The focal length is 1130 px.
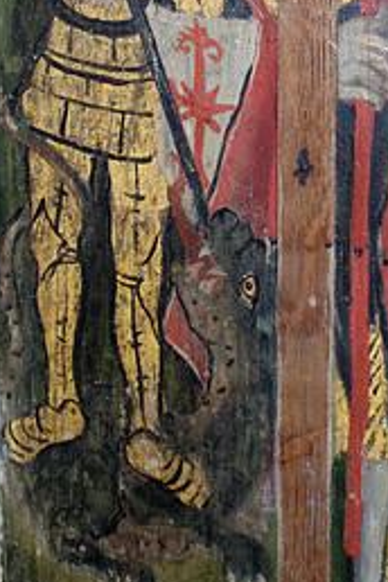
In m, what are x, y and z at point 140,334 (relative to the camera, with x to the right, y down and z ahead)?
(-0.11, 0.09, 2.32)

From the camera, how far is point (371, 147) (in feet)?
7.13

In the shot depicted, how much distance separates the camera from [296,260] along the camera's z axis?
2229 mm

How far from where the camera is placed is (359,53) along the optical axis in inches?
84.0

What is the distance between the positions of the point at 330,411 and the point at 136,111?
0.71 meters

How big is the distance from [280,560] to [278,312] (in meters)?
0.51

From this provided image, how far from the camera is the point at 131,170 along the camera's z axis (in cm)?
225

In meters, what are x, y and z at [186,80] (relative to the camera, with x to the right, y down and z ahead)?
(-0.02, -0.41, 2.19)

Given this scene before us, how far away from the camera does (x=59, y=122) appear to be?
2256 millimetres

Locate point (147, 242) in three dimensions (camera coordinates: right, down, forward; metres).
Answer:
(-0.09, -0.10, 2.27)

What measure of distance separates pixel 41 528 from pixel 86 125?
0.85 meters

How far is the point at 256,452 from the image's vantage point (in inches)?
92.0

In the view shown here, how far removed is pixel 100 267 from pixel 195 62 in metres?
0.46

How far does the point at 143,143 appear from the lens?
87.7 inches

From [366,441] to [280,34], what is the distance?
0.83 m

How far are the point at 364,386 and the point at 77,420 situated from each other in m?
0.59

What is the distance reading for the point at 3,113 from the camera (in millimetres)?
2280

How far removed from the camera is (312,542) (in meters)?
2.34
